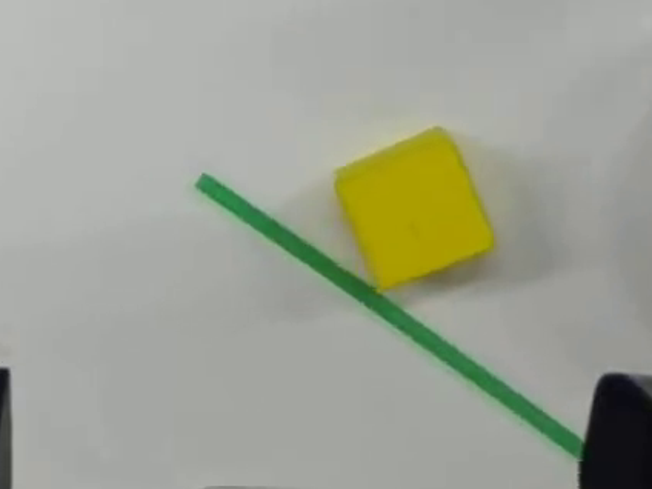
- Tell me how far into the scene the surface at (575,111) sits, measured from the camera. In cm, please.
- The surface at (575,111) sits about 50.5 centimetres away.
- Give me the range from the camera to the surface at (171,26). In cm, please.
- Roughly 49.9 centimetres.
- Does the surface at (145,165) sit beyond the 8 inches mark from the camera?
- yep
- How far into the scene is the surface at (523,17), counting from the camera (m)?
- Looks like 0.498 metres.
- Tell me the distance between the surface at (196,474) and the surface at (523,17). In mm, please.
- 253 millimetres or so.
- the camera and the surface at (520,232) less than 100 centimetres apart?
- yep
